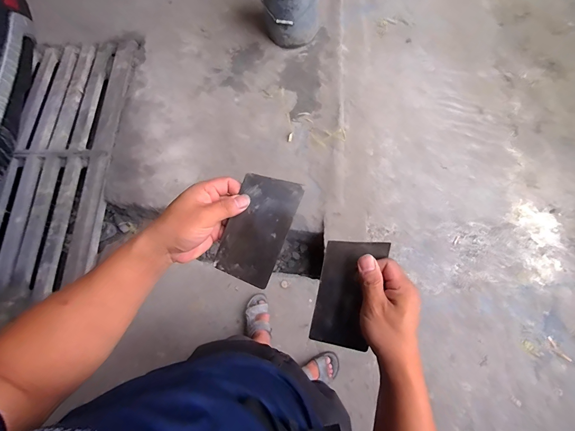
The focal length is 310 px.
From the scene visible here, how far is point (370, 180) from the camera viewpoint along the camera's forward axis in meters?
1.503

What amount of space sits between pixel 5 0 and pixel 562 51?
114.78 inches

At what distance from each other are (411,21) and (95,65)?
1943 mm

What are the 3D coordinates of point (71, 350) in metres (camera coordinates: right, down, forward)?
(-0.224, 0.140, 0.321)

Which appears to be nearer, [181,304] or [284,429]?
[284,429]

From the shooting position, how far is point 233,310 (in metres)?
1.396

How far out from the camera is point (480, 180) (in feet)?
5.228

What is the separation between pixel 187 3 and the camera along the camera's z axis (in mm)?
2024

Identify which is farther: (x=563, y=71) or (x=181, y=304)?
(x=563, y=71)

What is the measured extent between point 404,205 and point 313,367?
0.827m

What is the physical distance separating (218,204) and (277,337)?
3.738 feet

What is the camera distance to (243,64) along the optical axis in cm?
178.9

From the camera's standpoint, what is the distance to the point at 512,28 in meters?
1.946

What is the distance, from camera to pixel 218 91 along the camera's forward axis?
1797mm

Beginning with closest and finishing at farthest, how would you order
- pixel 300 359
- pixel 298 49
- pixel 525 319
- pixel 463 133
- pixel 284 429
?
pixel 284 429 → pixel 300 359 → pixel 525 319 → pixel 463 133 → pixel 298 49

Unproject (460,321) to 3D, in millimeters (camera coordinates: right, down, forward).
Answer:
(773, 473, 1385)

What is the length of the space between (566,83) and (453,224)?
1.232 metres

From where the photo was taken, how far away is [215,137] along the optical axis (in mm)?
1744

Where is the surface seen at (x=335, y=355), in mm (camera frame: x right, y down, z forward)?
(197, 575, 1275)

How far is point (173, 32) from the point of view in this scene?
6.398 ft

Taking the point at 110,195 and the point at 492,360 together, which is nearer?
the point at 492,360

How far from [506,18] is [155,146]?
7.561 ft

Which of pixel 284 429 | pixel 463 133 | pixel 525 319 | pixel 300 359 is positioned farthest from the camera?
pixel 463 133
